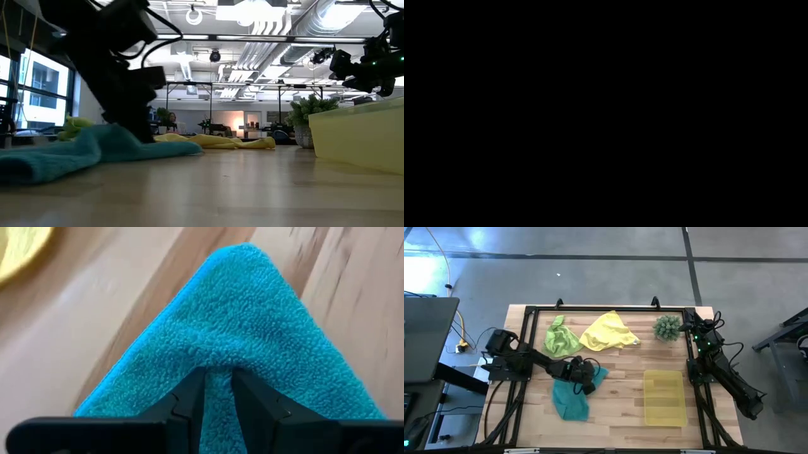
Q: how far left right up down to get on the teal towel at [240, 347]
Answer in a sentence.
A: Slide 9 mm to the right and 17 mm up.
